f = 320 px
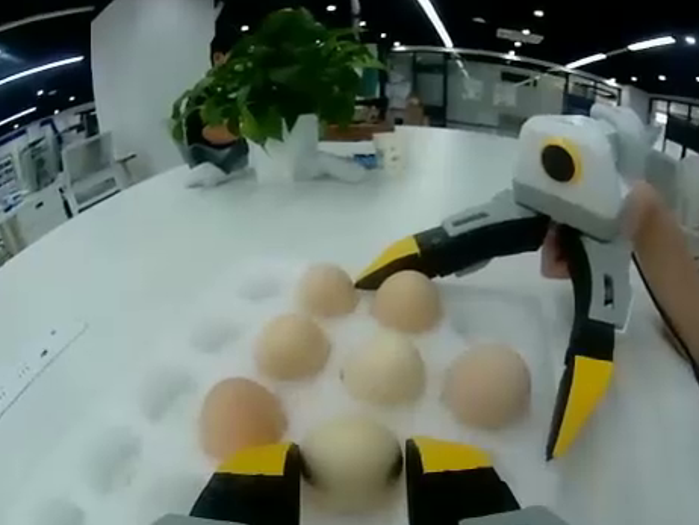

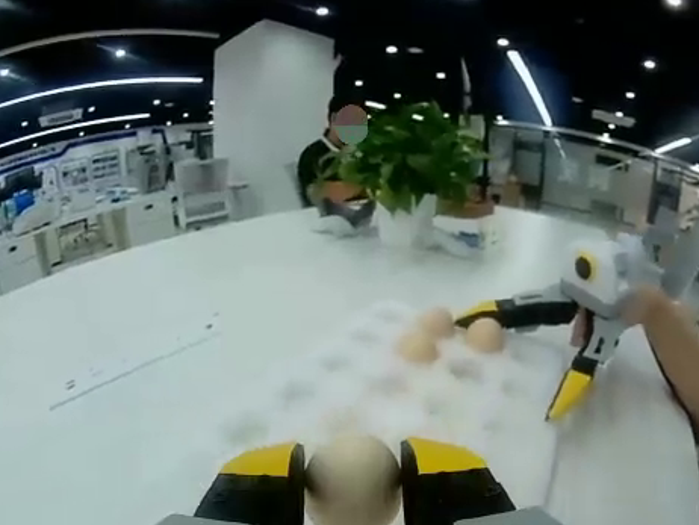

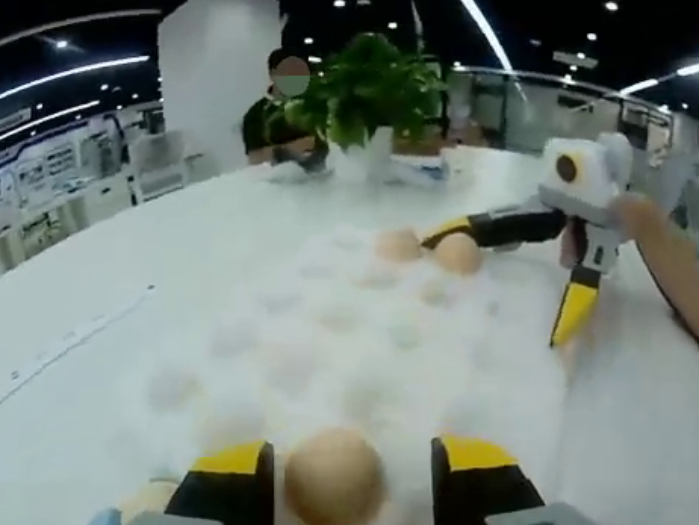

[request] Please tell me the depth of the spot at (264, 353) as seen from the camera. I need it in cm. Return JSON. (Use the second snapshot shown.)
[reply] {"result_cm": 34.1}
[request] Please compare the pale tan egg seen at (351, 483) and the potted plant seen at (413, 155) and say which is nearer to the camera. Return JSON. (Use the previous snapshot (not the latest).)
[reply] {"result": "pale tan egg"}
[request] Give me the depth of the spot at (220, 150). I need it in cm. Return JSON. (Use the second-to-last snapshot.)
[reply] {"result_cm": 348.1}
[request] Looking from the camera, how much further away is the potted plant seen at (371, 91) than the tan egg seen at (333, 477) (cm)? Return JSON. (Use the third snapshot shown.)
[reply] {"result_cm": 45.7}
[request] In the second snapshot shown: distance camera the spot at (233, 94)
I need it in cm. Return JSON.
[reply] {"result_cm": 313.4}
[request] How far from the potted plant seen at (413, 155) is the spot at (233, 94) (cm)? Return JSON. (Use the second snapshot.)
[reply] {"result_cm": 335.4}
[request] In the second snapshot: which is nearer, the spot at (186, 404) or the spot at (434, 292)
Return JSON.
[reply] {"result": "spot at (186, 404)"}
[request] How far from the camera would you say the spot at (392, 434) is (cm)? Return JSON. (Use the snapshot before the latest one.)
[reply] {"result_cm": 19.7}
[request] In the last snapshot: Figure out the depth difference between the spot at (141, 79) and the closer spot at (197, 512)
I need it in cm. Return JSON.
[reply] {"result_cm": 340.9}
